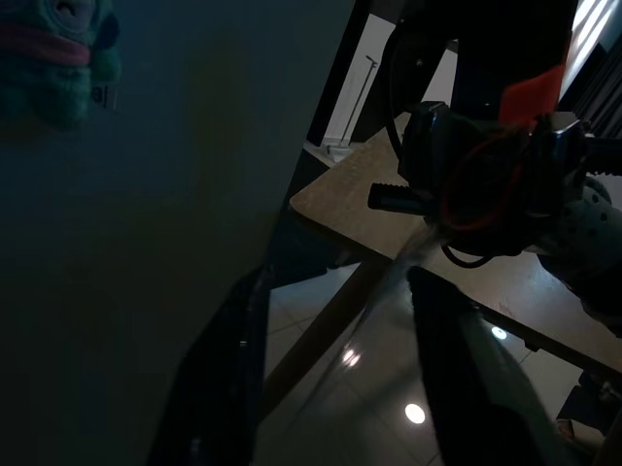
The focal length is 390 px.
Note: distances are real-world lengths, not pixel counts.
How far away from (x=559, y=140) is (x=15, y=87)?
249 millimetres

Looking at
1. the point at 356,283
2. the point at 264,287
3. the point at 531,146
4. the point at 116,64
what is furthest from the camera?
the point at 356,283

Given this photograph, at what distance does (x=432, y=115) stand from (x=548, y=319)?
364 millimetres

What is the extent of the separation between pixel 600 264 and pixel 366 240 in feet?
0.714

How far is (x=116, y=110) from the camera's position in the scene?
0.264 meters

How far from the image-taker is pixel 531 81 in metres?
0.185

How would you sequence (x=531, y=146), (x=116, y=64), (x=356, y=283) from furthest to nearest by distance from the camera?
(x=356, y=283), (x=116, y=64), (x=531, y=146)

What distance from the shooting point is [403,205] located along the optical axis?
210 millimetres

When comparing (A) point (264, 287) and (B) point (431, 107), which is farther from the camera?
(B) point (431, 107)

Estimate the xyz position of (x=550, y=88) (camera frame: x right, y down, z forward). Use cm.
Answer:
(11.7, -7.2, 18.5)

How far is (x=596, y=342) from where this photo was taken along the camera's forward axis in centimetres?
42.1

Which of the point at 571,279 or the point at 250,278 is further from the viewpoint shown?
the point at 571,279

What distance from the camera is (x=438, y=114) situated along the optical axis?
165 millimetres

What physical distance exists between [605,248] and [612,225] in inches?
0.61

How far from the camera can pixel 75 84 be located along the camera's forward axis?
206mm

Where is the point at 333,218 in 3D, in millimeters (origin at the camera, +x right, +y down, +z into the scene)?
(27, -20, 442)

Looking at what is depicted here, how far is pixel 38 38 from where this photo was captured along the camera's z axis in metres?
0.186

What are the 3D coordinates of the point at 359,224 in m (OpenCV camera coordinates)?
(0.057, -0.014, 0.452)

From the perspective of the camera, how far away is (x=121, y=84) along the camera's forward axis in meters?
0.257

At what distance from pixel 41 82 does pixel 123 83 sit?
67 millimetres

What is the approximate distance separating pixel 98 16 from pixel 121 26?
0.036m

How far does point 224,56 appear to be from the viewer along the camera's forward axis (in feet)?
0.987

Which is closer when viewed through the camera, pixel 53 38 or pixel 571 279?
pixel 53 38
